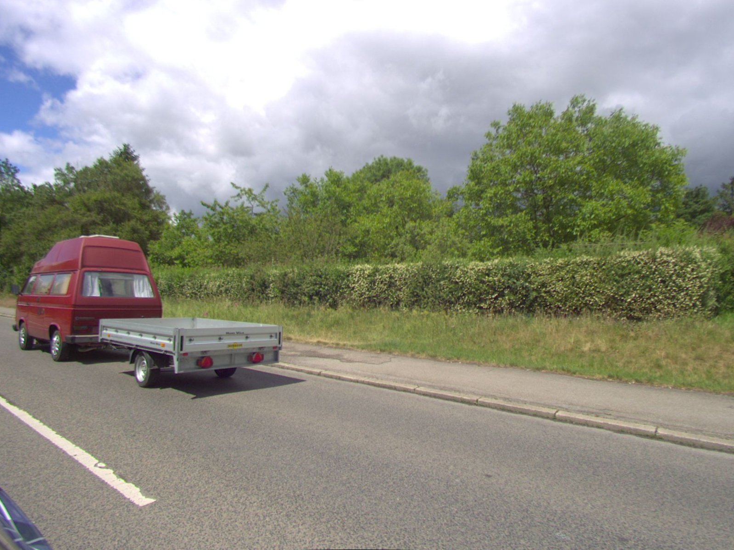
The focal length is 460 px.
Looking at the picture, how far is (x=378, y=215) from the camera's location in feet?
90.0

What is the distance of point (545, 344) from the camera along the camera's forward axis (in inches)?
416

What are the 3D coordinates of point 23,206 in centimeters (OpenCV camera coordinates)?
(-4011, -774, 5275)

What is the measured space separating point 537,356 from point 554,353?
1.17ft

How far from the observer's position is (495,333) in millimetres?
11405

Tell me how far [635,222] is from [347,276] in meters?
11.1

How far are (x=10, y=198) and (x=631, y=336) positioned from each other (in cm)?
7141

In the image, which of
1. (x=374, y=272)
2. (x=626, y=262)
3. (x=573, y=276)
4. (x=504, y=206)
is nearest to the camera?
(x=626, y=262)

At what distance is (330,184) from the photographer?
1063 inches

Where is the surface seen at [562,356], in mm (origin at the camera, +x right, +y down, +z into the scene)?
(4139, 1690, 9776)

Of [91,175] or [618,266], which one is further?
[91,175]

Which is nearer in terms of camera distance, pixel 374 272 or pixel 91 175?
pixel 374 272

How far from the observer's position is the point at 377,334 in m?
13.2

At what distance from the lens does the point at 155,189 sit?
155 feet

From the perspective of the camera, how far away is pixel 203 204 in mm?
23614

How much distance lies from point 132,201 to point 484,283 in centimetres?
3206

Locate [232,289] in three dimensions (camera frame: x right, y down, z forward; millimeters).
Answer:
(-5870, 627, 19940)

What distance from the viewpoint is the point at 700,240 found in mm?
10066

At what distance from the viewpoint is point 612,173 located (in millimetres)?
17754

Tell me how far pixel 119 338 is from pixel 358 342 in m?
6.21

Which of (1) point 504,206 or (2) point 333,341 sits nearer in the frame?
(2) point 333,341

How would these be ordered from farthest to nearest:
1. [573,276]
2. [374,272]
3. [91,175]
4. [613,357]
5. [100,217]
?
1. [91,175]
2. [100,217]
3. [374,272]
4. [573,276]
5. [613,357]

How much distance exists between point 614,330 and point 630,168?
479 inches
